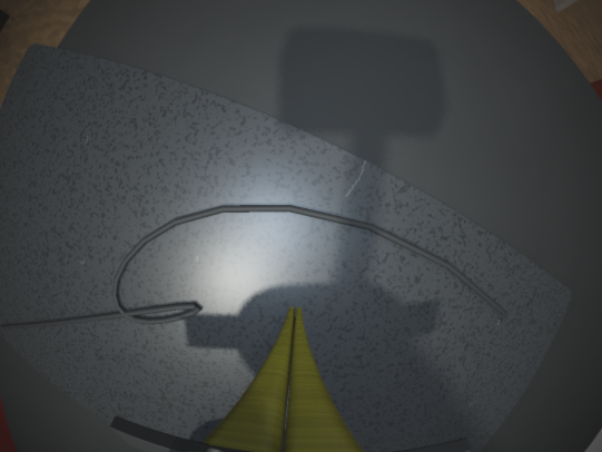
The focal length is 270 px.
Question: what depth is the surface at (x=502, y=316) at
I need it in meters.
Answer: 0.148 meters

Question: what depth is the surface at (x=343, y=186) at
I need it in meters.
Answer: 0.134 meters

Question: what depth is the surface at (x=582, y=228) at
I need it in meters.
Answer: 0.152 meters

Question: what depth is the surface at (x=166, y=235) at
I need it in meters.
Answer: 0.131 meters

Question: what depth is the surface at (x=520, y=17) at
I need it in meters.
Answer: 0.134 meters

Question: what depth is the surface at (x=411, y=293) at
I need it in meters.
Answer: 0.141 meters

